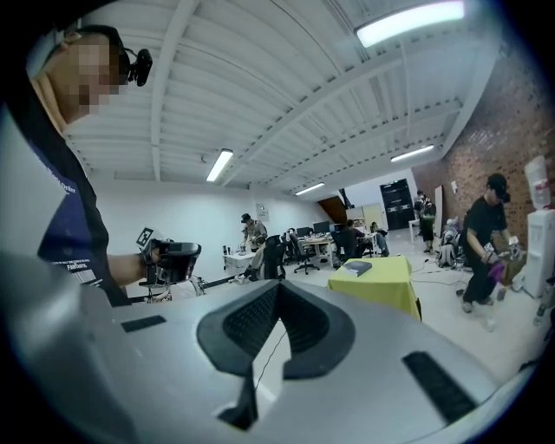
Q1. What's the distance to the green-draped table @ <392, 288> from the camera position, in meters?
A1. 0.644 m

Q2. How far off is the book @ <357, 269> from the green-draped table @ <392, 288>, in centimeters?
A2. 32.5 cm

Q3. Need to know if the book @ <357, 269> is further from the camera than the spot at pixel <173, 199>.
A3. no

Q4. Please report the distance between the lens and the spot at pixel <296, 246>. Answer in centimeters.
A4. 339.4 cm

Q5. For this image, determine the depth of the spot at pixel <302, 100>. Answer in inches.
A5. 58.2 in

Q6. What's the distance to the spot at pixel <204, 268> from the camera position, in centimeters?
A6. 292.3 cm

